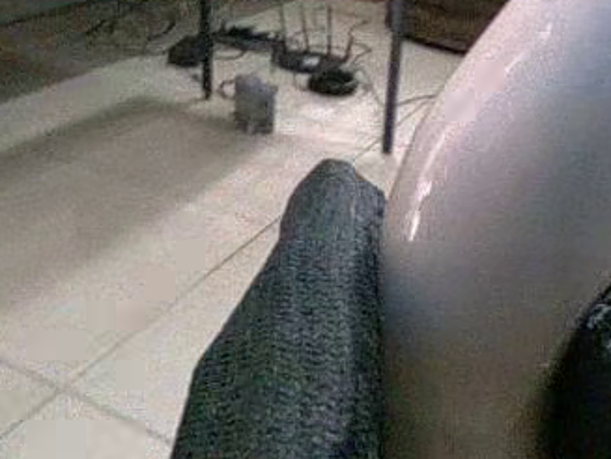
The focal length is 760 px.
Which one is closer to the lens, the surface at (113,368) or the surface at (533,420), in this image?
Answer: The surface at (533,420)
Tell which is farther away: the surface at (462,334) or the surface at (51,446).
Answer: The surface at (51,446)
Camera distance of the surface at (546,437) in centimeters? Round it.
Answer: ~8 cm
I'm wondering how far the surface at (585,8) is from the surface at (113,368). Use centimeters. Round it.
Answer: ~109 cm
Could you work out the distance between the surface at (479,314) and the surface at (51,446) in centimeters? Round it.
Answer: ~100 cm
Find the depth of the surface at (585,8). Use centimeters. Round it.
Answer: ~6 cm
For this image, determine the depth of the surface at (479,314). Use centimeters. Round it.
Answer: ~7 cm
